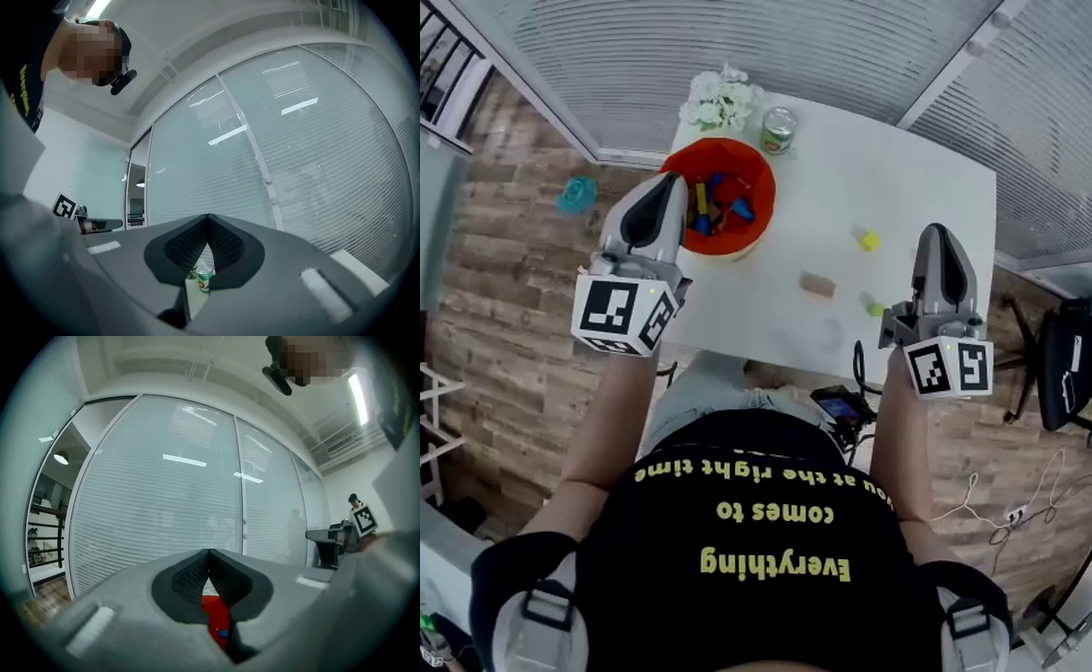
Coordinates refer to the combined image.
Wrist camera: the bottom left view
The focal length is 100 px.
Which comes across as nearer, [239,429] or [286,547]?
[286,547]

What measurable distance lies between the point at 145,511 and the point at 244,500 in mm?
609

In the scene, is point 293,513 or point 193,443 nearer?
point 193,443

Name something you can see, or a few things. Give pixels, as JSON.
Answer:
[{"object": "red bowl", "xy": [214, 616]}]

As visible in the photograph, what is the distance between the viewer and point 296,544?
790 mm

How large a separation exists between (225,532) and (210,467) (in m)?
0.429

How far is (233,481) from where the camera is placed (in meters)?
0.678

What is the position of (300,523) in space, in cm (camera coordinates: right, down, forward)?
(102.8, 24.7, 88.0)

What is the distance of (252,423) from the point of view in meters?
0.958

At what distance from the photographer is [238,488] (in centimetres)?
67.5

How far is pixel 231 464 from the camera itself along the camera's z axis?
0.708 meters

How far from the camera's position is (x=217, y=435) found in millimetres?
733

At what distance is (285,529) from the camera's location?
0.764 metres

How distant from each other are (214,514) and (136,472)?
0.519 meters

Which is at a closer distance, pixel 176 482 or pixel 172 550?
pixel 172 550

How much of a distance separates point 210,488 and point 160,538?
39.1cm

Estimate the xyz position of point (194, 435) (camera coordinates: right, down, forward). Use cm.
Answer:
(-11.7, -50.2, 65.8)

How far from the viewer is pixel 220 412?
0.847 m
